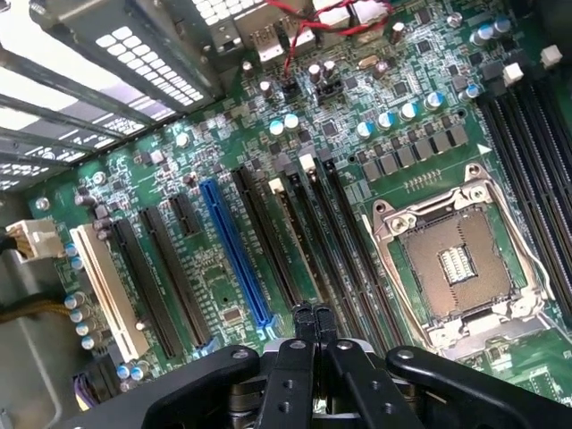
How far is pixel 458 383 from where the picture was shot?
0.288 ft

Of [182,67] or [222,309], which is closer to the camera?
[182,67]

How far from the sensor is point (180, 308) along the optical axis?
20.8cm

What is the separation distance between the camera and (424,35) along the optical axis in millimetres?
198

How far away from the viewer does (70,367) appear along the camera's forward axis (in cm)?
21.2

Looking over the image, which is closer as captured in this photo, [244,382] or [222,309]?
[244,382]

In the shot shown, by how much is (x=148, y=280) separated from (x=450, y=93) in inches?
8.22

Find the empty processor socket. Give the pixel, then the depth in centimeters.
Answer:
(455, 264), 20.2 centimeters

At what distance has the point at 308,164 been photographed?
0.616 ft

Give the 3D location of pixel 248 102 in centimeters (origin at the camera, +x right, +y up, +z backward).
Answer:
(-2.2, 6.9, -20.8)

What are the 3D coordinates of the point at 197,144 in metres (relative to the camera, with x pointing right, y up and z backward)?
(-0.053, 0.045, -0.212)

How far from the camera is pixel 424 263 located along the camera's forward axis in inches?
7.96

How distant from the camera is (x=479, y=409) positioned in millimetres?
82

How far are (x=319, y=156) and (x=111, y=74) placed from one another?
0.364 feet

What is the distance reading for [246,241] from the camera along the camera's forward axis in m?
0.21

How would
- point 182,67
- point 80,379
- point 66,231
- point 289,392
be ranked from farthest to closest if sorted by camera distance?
1. point 66,231
2. point 80,379
3. point 182,67
4. point 289,392

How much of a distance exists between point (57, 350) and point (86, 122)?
13.7 centimetres

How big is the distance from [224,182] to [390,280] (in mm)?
114

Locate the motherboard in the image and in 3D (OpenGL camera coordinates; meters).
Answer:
(224, 287), at (-0.037, -0.042, -0.216)
